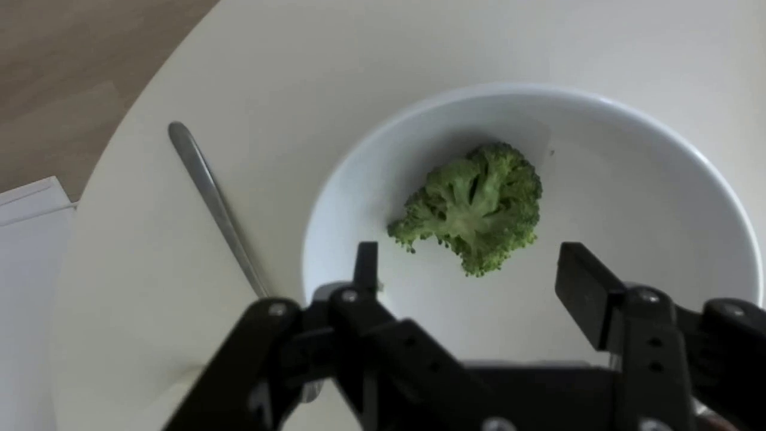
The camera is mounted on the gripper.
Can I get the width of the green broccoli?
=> around 2.1 inches
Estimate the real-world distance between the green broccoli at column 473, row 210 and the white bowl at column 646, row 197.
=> around 2.8 inches
